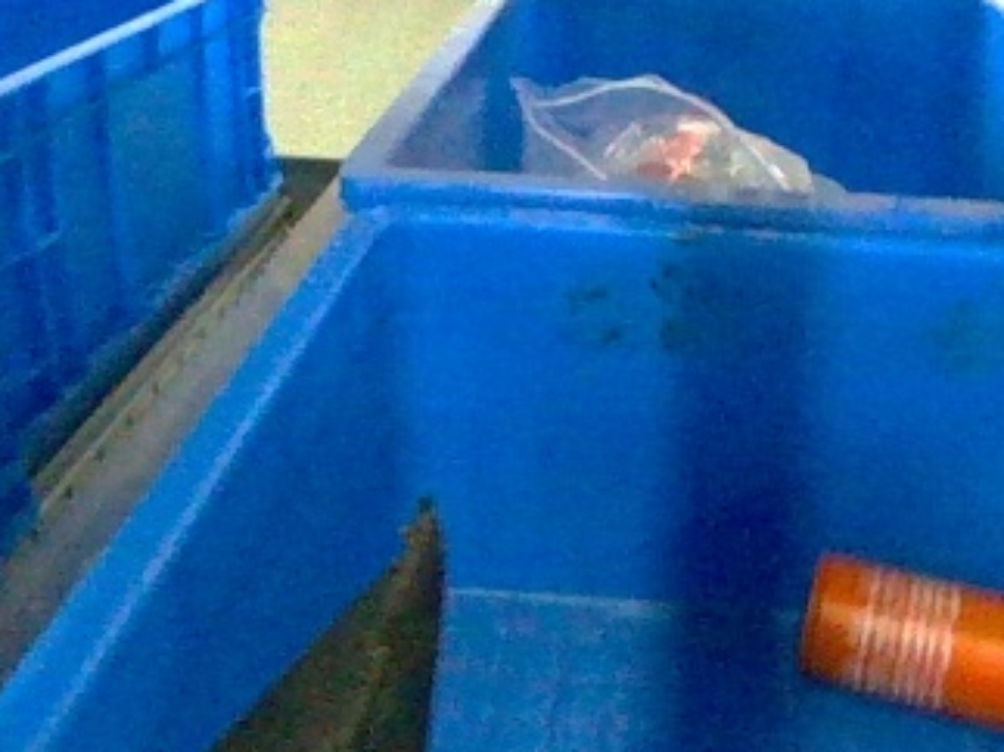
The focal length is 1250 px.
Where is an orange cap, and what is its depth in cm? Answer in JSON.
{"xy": [921, 638], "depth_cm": 41.0}
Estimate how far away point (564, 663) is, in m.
0.441
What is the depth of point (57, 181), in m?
0.575
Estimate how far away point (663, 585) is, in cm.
46.7
